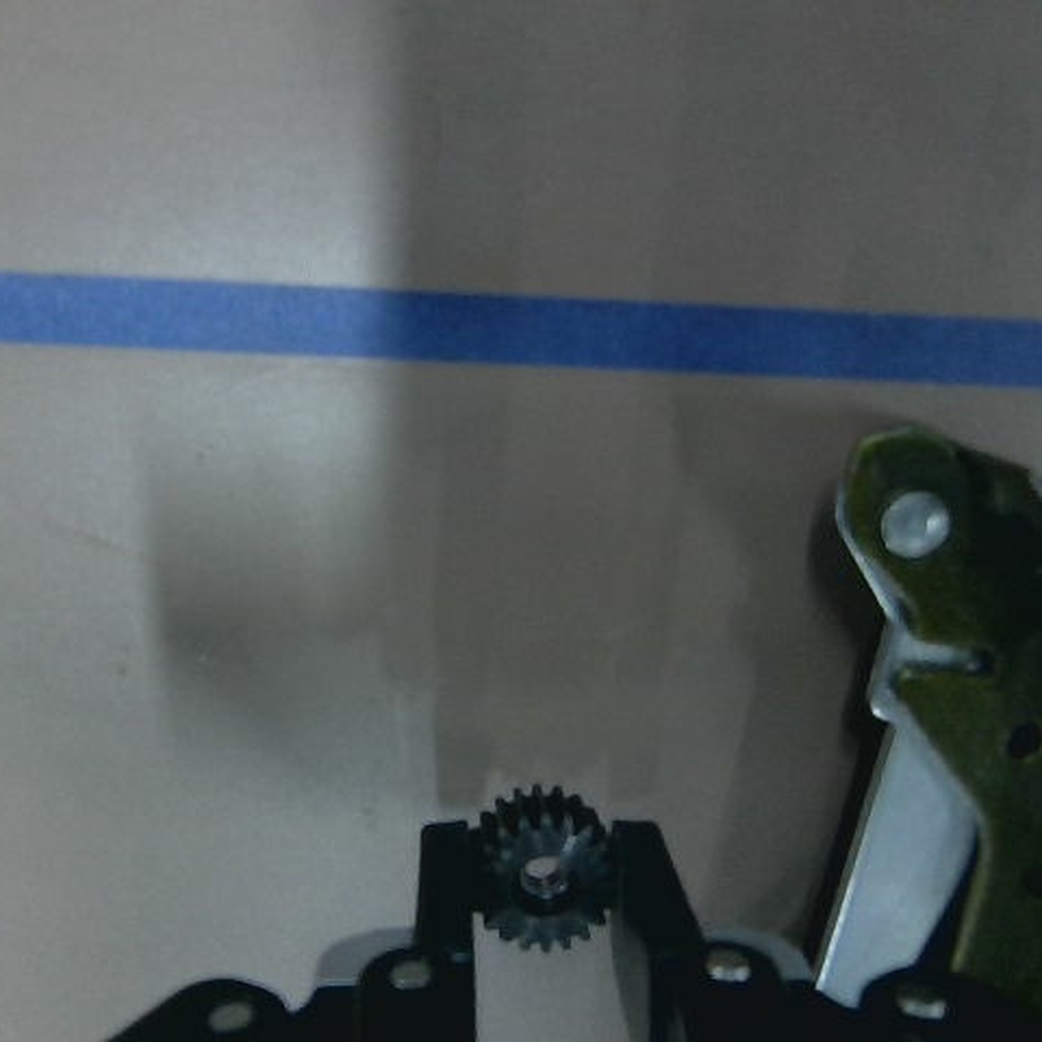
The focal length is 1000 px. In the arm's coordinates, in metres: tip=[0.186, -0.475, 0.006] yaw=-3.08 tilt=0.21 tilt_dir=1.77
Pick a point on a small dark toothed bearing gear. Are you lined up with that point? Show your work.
Small dark toothed bearing gear: pixel (545, 845)
Spot straight below the gripper: (539, 885)
Offset right in the image ~ 0.000 m
Offset up in the image ~ 0.014 m
Image right, in the arm's axes = (cos(yaw), sin(yaw)) = (cos(-3.08), sin(-3.08)) = (-0.998, -0.062)
Image up, in the arm's axes = (-sin(yaw), cos(yaw)) = (0.062, -0.998)
Move = offset right * image right + offset up * image up = 0.000 * (-0.998, -0.062) + 0.014 * (0.062, -0.998) = (0.001, -0.014) m
Goal = tip + move = (0.186, -0.475) + (0.001, -0.014) = (0.187, -0.489) m
Distance to move = sqrt(0.001**2 + (-0.014)**2) = 0.014 m
Lined up (within 0.02 m)? 0.014 < 0.02, so yes
